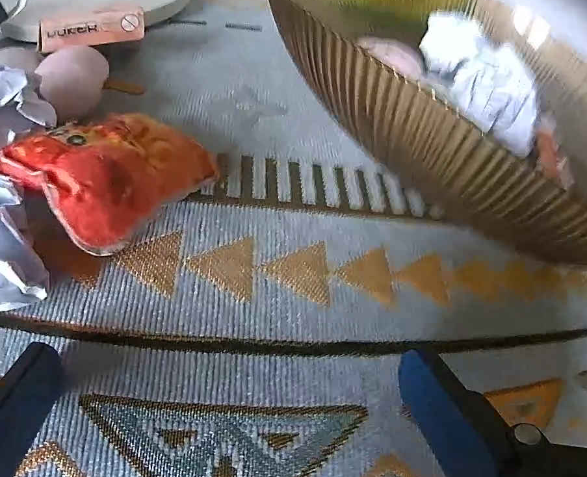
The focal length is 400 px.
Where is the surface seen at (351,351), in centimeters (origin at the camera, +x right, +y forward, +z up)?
(2.0, 12.9, -3.7)

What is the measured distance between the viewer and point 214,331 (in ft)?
0.399

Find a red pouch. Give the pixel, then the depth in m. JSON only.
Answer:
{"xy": [107, 175], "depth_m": 0.095}

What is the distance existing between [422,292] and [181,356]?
0.092m

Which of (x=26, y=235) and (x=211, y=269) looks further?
(x=211, y=269)

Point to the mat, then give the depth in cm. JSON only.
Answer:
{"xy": [288, 247], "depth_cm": 14.8}

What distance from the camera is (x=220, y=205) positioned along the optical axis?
15.2cm

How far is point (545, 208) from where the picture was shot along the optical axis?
3.91 inches

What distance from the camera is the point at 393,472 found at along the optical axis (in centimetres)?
10.7

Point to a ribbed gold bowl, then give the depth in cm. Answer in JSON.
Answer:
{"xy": [470, 162], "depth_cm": 10.4}

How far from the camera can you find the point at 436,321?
144 mm

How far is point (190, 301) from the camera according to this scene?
12.6cm

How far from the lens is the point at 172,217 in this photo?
0.143 meters

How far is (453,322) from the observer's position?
145 millimetres

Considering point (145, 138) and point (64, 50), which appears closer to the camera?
point (145, 138)

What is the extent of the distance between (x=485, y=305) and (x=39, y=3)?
12.86 inches

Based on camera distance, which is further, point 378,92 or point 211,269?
point 211,269

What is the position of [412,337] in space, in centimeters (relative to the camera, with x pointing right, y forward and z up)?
(4.3, 13.7, -3.5)

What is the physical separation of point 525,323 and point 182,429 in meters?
0.145

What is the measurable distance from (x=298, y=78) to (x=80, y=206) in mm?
168
